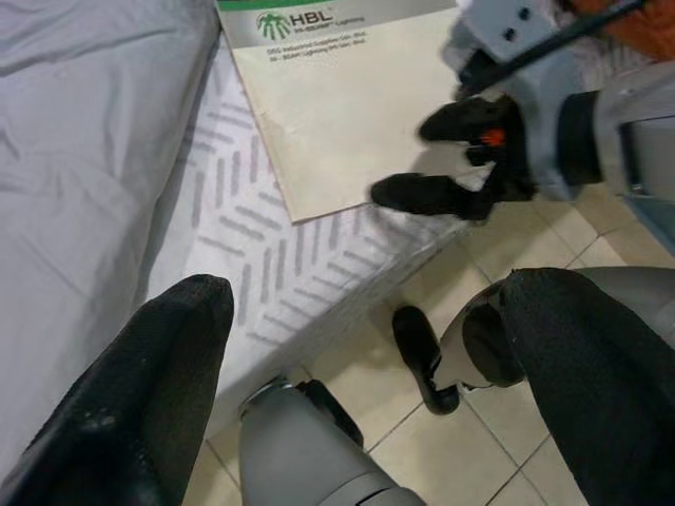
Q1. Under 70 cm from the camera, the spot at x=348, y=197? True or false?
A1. True.

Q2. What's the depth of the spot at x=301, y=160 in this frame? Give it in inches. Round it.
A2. 12 in.

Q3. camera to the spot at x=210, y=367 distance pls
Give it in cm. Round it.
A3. 9 cm.

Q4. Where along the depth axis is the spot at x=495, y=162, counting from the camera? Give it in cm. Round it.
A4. 24 cm.

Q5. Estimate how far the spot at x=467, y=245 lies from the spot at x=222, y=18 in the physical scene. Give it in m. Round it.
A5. 0.65 m.

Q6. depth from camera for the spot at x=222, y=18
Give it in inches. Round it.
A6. 12 in.

